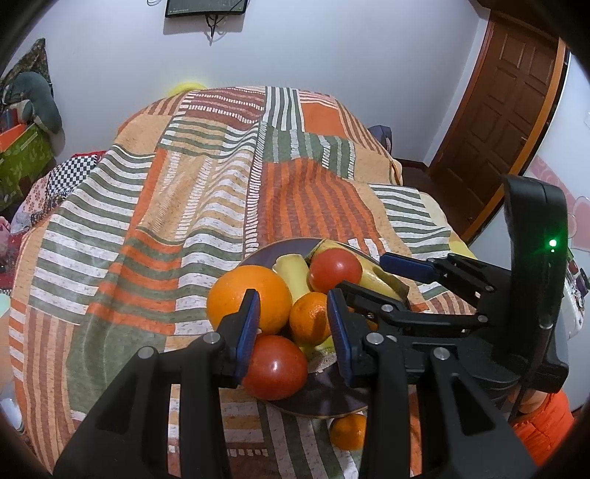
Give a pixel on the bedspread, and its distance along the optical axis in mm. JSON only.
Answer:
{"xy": [177, 206], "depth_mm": 273}

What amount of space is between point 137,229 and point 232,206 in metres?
0.12

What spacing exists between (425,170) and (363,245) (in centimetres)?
219.6

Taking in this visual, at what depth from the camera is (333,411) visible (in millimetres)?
138

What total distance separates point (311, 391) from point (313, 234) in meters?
0.18

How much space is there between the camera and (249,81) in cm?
101.3

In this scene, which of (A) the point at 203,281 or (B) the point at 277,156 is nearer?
(A) the point at 203,281

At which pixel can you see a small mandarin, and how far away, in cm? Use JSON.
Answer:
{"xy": [310, 322], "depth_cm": 14.5}

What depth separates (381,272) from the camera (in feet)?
0.68

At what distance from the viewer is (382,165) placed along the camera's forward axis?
0.50 metres

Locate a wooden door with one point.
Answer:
(502, 121)

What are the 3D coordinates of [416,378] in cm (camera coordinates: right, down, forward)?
(4.3, 5.0, 6.0)

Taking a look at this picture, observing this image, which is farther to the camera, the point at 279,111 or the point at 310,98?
the point at 310,98

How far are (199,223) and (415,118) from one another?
1951 millimetres

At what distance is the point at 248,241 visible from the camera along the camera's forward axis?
0.25 m

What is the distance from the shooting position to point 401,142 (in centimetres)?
168.9

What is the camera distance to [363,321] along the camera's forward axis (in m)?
0.09

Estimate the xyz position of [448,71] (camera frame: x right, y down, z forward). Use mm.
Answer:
(1272, -1388, 1166)

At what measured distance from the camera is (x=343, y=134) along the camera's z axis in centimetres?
50.7

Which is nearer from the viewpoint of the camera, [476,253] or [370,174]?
[370,174]
